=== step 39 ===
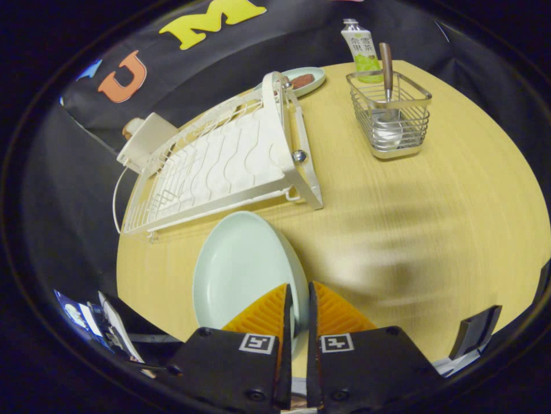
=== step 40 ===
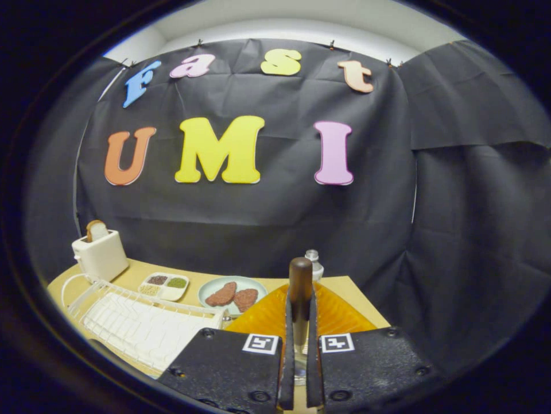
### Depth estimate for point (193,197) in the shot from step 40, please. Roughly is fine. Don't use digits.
six hundred fifty-seven millimetres

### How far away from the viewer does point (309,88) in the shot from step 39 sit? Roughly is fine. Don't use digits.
three hundred twenty millimetres

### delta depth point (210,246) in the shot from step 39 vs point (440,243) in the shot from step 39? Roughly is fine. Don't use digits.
ninety-eight millimetres

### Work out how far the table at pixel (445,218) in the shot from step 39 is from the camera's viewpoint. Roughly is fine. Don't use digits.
one hundred thirty-nine millimetres

